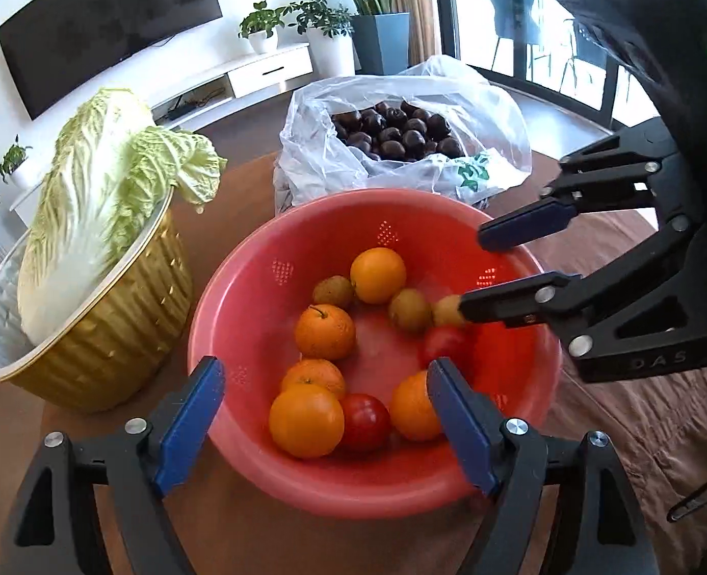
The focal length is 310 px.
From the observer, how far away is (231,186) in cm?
35.6

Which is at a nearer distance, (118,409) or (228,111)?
(118,409)

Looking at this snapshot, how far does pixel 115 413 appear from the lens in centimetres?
17.9

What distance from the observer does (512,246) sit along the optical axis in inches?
6.26

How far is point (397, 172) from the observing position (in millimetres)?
210

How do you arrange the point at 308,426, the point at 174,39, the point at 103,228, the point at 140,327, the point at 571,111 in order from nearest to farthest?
the point at 308,426
the point at 103,228
the point at 140,327
the point at 174,39
the point at 571,111

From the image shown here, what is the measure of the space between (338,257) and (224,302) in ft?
0.290

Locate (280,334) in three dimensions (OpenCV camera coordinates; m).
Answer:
(-0.048, 0.031, 0.202)

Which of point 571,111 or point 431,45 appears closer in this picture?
point 571,111

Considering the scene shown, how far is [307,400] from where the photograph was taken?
13.2 centimetres

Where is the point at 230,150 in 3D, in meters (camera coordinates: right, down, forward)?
(-0.630, -0.716, 1.439)

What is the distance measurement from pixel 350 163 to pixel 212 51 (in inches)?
79.19

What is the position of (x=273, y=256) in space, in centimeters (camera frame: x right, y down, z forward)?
(-5.3, -2.0, 20.2)

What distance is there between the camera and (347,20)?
1.411 meters

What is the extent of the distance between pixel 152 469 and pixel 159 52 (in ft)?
7.086

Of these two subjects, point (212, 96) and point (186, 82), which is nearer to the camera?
point (186, 82)

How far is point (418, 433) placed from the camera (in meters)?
0.138

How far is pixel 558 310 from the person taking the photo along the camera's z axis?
92 mm

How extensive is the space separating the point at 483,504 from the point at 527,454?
3.98 inches

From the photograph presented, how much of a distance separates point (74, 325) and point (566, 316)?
0.222 meters

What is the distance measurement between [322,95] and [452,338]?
26.4 cm

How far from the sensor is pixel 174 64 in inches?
52.33

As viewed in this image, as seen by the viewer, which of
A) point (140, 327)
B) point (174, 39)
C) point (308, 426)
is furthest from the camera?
point (174, 39)
